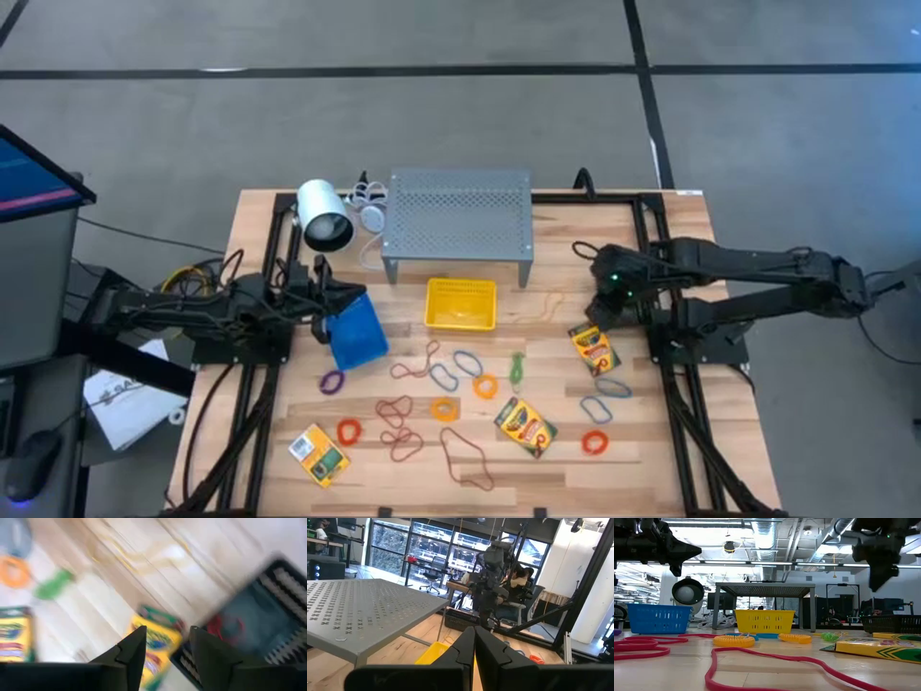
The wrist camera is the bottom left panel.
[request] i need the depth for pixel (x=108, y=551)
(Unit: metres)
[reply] 0.237 m
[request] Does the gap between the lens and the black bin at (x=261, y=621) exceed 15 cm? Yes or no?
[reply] yes
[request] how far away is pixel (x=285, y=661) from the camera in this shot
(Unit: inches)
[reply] 7.7 in
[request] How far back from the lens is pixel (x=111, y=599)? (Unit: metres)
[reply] 0.239 m
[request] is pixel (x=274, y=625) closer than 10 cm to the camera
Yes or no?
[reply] no
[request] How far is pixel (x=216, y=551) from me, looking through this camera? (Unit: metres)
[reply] 0.212 m
